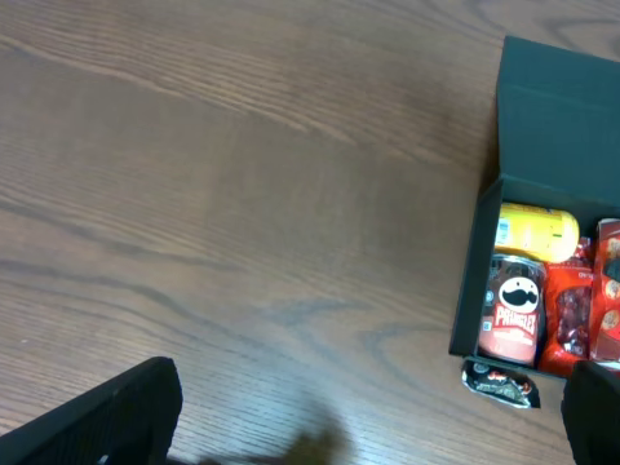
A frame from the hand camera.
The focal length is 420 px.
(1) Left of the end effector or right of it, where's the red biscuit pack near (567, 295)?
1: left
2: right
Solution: 2
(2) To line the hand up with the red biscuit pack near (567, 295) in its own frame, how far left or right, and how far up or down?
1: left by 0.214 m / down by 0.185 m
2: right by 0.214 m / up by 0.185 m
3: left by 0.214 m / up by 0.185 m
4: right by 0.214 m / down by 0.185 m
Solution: 4
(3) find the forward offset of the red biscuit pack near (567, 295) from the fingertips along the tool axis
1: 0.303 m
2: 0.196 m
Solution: 1
